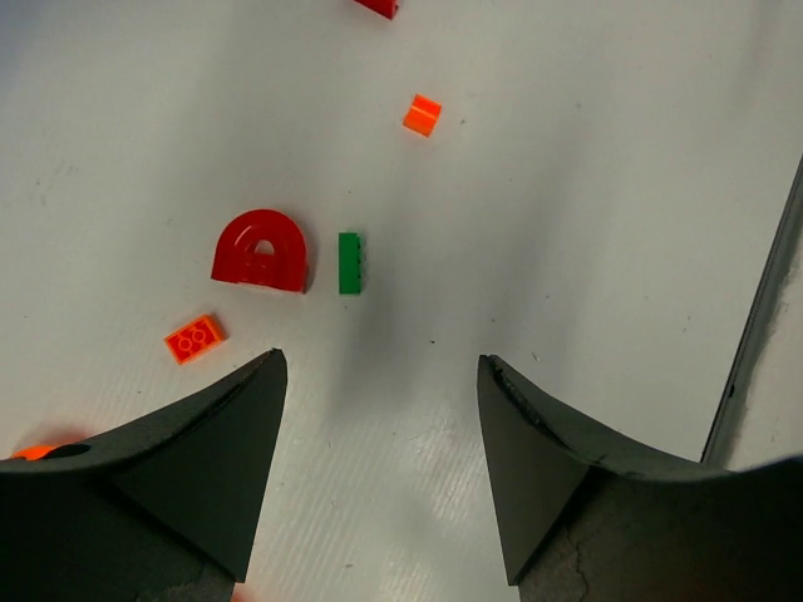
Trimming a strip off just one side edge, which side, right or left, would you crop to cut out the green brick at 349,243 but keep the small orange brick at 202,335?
right
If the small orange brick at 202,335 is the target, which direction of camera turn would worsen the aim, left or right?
right
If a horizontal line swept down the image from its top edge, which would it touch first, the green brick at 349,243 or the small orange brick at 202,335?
the green brick
